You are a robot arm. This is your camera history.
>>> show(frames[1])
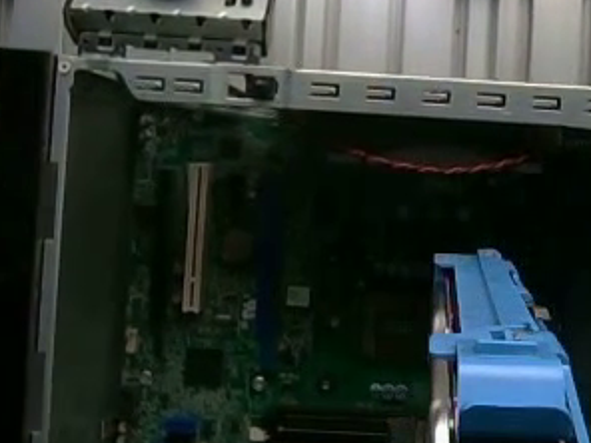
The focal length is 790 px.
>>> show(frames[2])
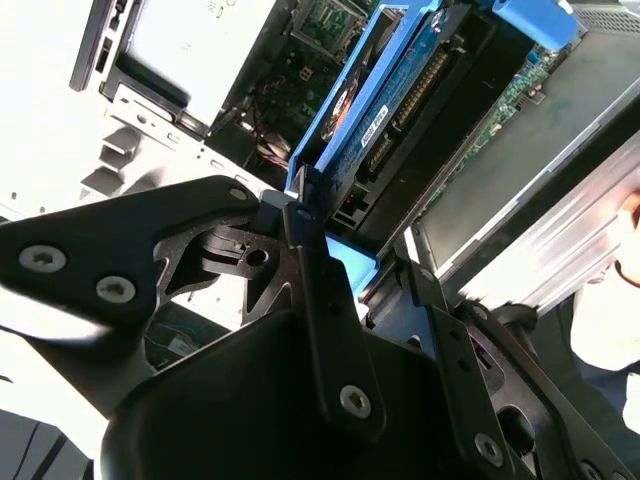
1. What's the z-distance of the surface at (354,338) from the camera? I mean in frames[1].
473 mm
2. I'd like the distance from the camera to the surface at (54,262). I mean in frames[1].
334 mm
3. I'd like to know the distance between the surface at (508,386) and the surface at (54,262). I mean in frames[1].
251 mm
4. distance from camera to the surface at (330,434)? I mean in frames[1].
476 mm
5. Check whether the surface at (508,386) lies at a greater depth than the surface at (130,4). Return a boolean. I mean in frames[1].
False
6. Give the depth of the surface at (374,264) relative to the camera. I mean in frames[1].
468 mm
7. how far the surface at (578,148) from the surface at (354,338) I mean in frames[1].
182 mm
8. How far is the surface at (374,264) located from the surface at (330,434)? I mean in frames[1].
102 mm
